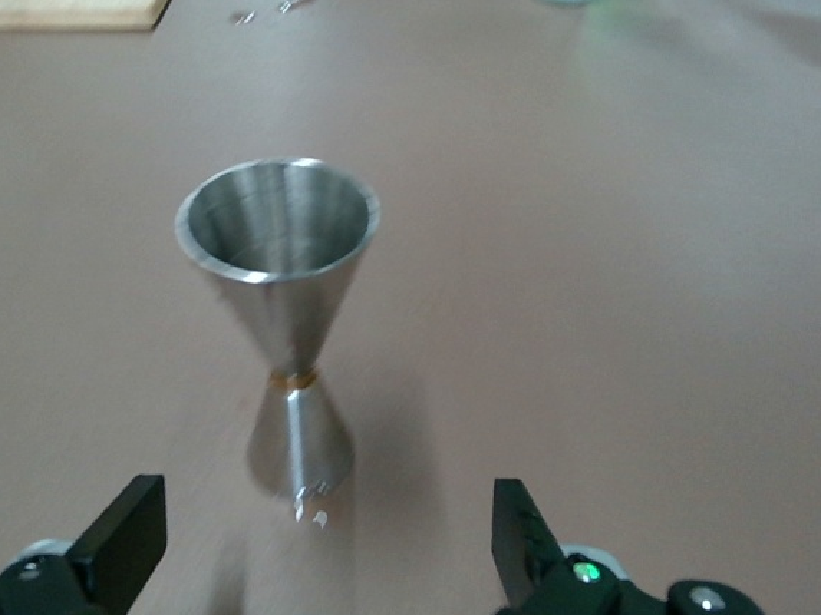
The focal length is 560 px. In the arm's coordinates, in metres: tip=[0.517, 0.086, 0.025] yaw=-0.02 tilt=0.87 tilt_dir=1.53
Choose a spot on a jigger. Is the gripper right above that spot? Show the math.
Jigger: pixel (280, 230)
Where the gripper would land: (335, 535)
Gap right in the picture ≈ -0.014 m
Gap up in the picture ≈ 0.050 m
Picture right, in the arm's axes = (cos(yaw), sin(yaw)) = (cos(-0.02), sin(-0.02)) = (1.000, -0.020)
Picture up, in the arm's axes = (-sin(yaw), cos(yaw)) = (0.020, 1.000)
Move = gap right × picture right + gap up × picture up = -0.014 × (1.000, -0.020) + 0.050 × (0.020, 1.000) = (-0.013, 0.050) m
Target = tip + move = (0.517, 0.086) + (-0.013, 0.050) = (0.504, 0.136) m
Length of the move = √((-0.013)² + 0.050²) = 0.052 m
Lined up (within 0.02 m)? 0.052 ≥ 0.02, so no
